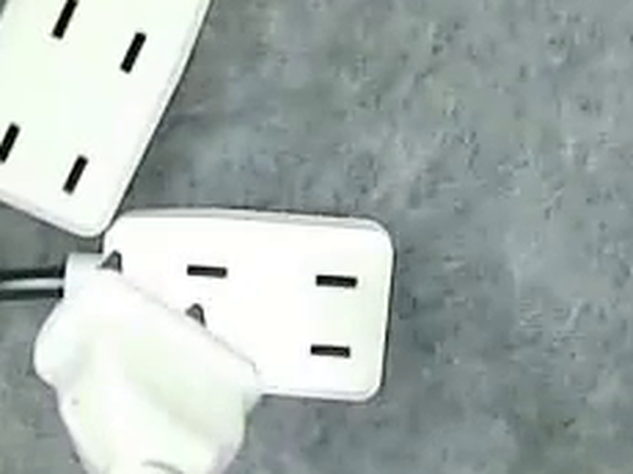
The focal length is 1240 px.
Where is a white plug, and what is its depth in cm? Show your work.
Position in the image: (81, 67)
Endpoints: (6, 6), (176, 85)
Apparent size = √((176 − 6)² + (85 − 6)²) = 187 px
Real size ≈ 2.9 cm
Depth = focal length × real size / apparent size = 1240 × 2.9 / 187 = 19.2 cm
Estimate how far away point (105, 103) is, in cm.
19.9
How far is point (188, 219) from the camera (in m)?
0.21
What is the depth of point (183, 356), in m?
0.14
